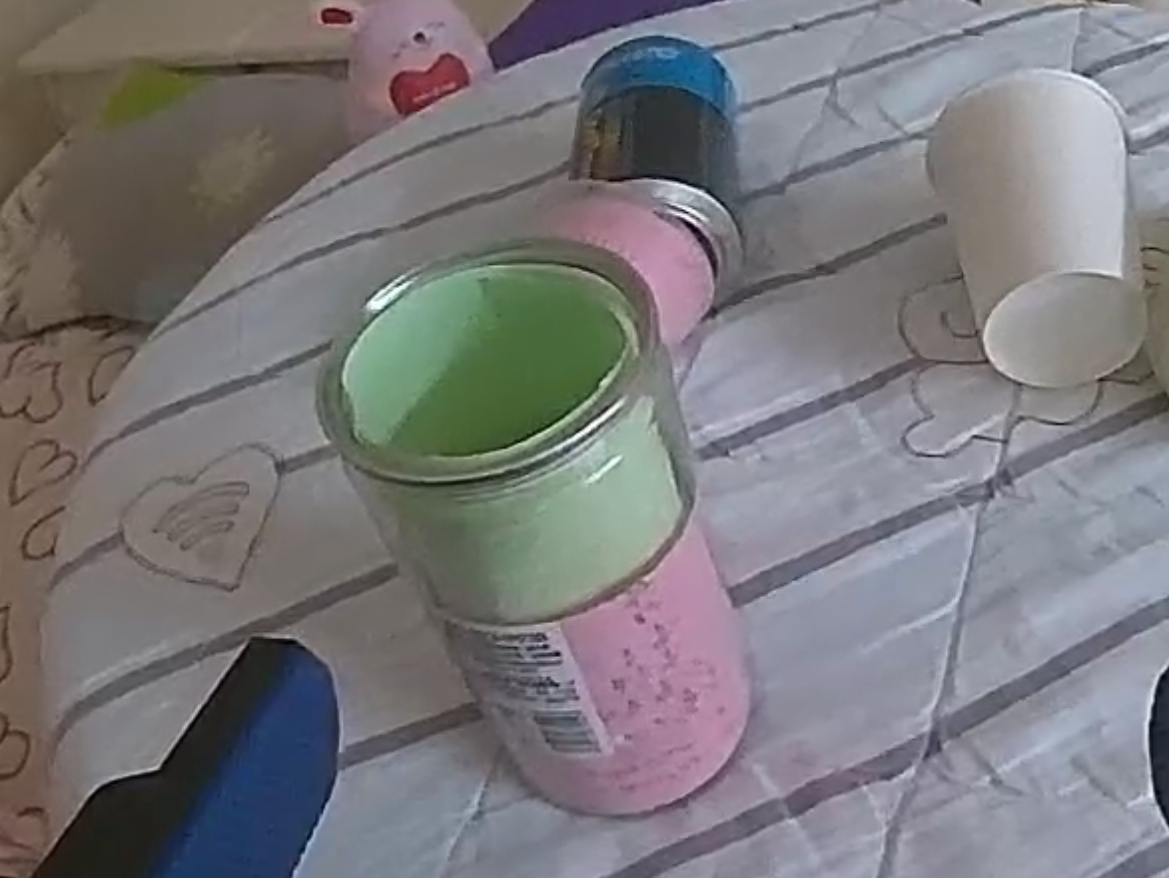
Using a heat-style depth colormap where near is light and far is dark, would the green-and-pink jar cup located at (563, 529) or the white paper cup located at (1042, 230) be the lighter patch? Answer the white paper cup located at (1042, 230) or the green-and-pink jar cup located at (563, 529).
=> the green-and-pink jar cup
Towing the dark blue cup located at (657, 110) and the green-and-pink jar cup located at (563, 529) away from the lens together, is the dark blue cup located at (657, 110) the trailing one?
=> no
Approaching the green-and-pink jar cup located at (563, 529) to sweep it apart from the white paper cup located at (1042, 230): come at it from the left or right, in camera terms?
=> right
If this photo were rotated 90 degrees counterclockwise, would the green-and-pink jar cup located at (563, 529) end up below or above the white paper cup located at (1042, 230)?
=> below
